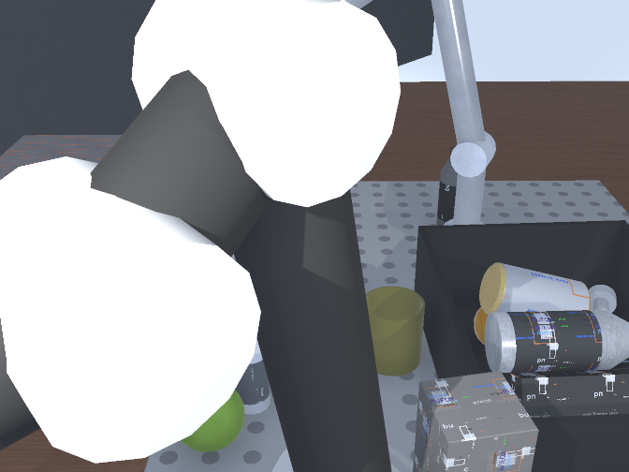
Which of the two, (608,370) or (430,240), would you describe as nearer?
(608,370)

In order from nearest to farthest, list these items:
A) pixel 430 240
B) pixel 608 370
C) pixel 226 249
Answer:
pixel 226 249
pixel 608 370
pixel 430 240

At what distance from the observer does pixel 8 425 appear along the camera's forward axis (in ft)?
0.890

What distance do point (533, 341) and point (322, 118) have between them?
18.87 inches

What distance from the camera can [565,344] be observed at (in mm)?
716

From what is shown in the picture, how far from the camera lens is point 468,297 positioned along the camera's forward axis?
1032 millimetres

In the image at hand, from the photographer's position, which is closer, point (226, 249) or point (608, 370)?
point (226, 249)

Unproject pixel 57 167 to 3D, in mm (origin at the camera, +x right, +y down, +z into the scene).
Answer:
(-116, -31, 316)

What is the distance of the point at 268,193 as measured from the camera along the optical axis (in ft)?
1.055

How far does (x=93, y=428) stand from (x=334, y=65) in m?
0.185

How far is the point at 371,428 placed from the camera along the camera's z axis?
47.5 cm

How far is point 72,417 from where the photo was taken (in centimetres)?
25.8

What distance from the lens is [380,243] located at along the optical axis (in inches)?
46.77

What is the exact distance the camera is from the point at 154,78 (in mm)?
351

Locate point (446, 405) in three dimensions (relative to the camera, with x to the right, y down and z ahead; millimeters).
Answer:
(105, 136, 554)

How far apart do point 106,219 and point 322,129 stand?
0.365 ft

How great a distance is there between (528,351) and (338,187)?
0.447 metres

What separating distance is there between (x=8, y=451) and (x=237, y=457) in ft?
4.683

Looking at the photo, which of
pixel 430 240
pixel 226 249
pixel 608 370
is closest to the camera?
pixel 226 249

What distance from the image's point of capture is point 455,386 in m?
0.574

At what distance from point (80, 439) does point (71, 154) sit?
1777 millimetres

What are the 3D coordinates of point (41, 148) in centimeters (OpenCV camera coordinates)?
(-76.2, -24.5, 195.8)
